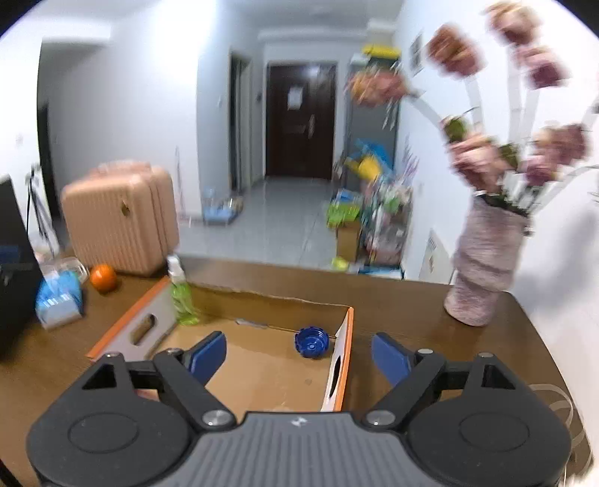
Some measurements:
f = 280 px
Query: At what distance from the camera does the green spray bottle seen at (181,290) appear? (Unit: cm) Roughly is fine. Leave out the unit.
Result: 42
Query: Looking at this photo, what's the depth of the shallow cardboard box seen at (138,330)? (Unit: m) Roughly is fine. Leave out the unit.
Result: 0.38
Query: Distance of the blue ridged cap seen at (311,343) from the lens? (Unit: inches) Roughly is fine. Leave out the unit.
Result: 16
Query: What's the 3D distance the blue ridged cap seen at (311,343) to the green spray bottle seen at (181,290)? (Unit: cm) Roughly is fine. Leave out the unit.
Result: 22
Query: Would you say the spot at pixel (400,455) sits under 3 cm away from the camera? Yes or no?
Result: No.
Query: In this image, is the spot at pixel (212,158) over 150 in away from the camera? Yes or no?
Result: No.
